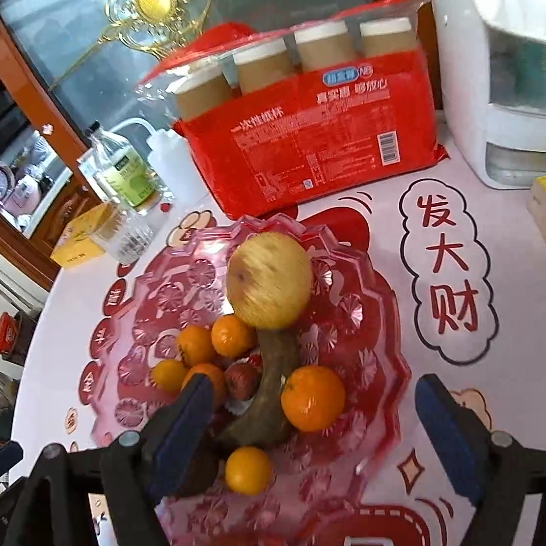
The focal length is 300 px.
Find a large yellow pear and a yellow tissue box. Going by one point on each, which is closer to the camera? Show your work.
Large yellow pear: at (268, 273), depth ~ 20.9 cm
Yellow tissue box: at (74, 248), depth ~ 44.3 cm
Comparison: 20.9 < 44.3
Closer to the camera: large yellow pear
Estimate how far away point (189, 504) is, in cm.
16.8
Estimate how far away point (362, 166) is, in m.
0.318
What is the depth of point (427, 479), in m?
0.181
